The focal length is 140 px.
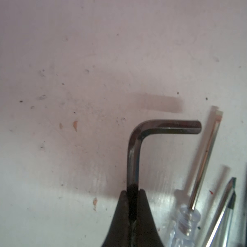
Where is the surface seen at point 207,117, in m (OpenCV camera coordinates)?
(0.063, -0.004, 0.100)

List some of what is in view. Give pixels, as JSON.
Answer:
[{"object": "black hex key", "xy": [165, 127]}]

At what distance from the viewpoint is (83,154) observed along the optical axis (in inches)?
4.59

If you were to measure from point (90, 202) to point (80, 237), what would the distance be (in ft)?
0.108

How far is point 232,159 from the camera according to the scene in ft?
0.329

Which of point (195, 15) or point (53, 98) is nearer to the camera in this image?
point (195, 15)

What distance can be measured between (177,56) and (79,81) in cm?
7.7

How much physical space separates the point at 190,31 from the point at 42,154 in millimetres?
148

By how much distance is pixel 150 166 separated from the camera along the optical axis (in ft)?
0.359

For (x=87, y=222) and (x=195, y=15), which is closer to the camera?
(x=195, y=15)

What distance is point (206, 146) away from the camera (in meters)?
0.102

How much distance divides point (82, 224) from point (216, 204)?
111mm

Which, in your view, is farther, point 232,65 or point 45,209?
point 45,209

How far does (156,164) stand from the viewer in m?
0.109

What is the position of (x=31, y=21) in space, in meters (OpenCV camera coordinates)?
(-0.073, -0.077, 0.112)

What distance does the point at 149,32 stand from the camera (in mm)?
100

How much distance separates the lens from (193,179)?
106 millimetres

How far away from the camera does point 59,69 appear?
0.369ft
